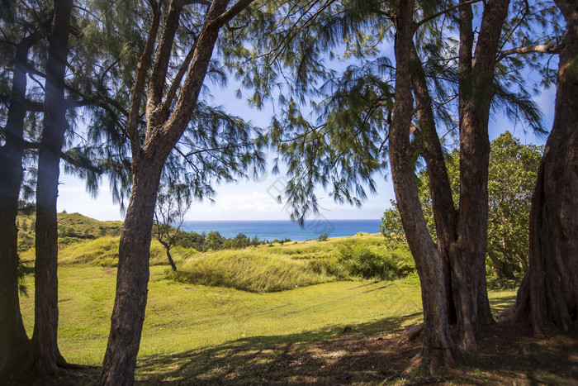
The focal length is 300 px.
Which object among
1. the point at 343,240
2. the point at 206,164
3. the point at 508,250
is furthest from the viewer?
the point at 343,240

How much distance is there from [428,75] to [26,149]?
4.73 metres

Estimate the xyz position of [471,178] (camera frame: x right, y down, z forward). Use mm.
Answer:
(1761, -135, 2881)

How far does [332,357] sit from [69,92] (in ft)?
15.4

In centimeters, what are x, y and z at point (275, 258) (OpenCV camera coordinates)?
(-44, 212, 972)

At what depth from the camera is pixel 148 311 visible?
6.16 metres

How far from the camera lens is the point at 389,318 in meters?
4.58

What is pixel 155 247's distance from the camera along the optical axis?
11.3 meters

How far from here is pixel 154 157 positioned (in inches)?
92.9

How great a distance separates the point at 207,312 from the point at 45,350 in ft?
12.6

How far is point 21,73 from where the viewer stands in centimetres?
347

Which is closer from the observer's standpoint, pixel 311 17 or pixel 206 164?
pixel 311 17

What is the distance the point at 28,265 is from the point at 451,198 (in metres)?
4.99

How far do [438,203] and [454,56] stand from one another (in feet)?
8.29

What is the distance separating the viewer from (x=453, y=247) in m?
2.92

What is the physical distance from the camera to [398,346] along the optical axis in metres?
2.88

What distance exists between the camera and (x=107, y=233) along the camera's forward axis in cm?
1595

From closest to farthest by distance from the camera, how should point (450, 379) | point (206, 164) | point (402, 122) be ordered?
point (450, 379), point (402, 122), point (206, 164)

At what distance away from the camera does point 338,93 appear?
356 cm

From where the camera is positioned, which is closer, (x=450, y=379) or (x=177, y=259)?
(x=450, y=379)

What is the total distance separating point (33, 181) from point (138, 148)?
3141 mm

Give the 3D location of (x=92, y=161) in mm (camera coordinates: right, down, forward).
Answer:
(-2813, -450, 4293)

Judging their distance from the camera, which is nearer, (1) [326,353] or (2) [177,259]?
(1) [326,353]
